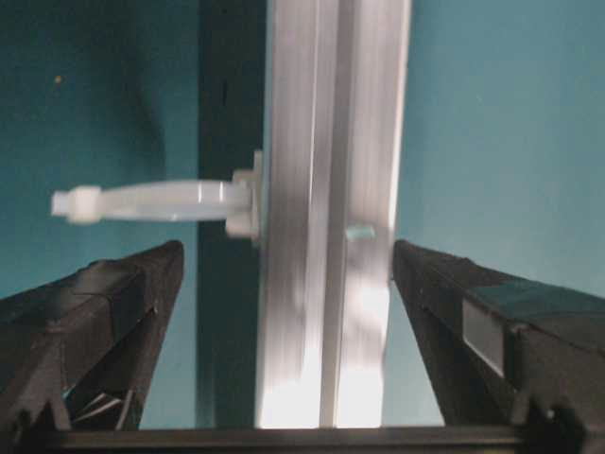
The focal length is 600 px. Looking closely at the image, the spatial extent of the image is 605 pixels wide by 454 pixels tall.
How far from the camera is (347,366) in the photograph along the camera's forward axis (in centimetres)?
14.0

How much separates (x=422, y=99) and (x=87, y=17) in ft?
0.34

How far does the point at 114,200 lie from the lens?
143mm

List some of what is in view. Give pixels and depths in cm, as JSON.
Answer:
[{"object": "rail", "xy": [330, 218], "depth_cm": 13.5}]

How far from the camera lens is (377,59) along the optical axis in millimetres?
127

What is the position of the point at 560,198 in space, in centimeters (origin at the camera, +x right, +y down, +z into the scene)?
(8.6, -0.8, 19.1)

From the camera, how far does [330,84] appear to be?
0.13 metres

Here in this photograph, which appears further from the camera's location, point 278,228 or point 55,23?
point 55,23

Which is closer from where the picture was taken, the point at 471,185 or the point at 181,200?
the point at 181,200

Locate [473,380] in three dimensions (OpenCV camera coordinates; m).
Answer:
(0.036, 0.032, 0.120)

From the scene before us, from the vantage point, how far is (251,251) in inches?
7.64

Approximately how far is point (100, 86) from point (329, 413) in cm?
11.7

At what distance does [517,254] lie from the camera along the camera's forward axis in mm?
195

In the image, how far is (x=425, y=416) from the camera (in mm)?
207

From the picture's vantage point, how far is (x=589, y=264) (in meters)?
0.20

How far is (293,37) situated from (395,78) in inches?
0.92

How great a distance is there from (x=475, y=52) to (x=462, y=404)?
11.1 centimetres
